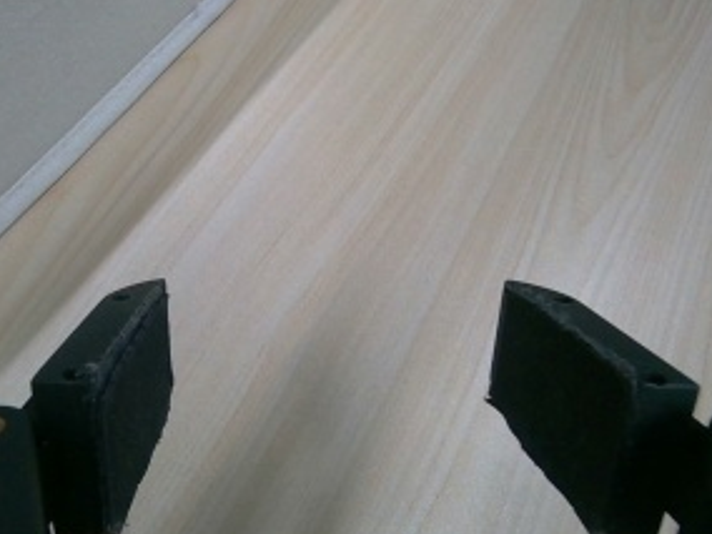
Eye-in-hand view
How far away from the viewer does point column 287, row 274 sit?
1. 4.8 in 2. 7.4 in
2.
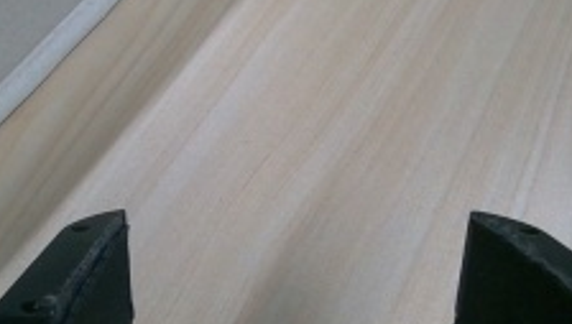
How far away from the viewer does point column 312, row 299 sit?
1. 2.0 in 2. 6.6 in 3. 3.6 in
2.
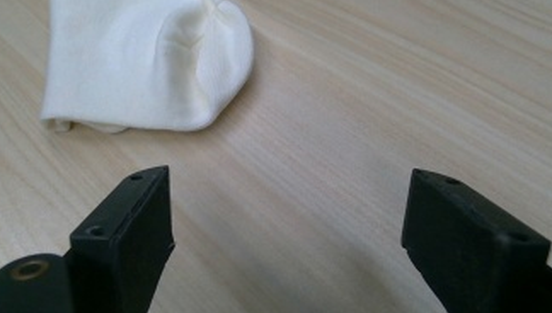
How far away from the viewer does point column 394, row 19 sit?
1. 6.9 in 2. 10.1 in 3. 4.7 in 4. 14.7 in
1.
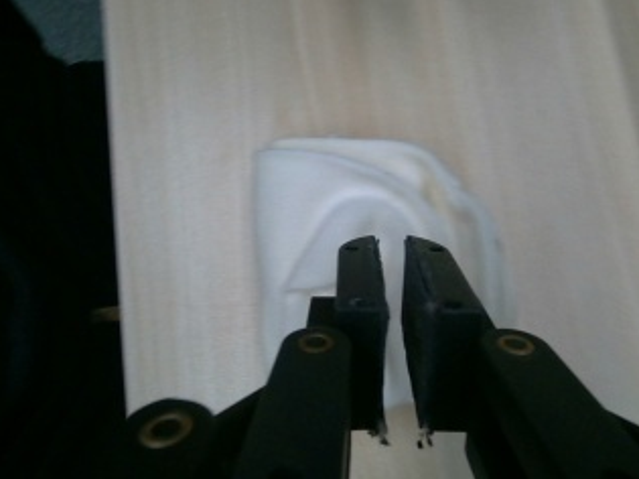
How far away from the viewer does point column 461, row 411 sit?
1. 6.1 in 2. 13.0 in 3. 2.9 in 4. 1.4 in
3.
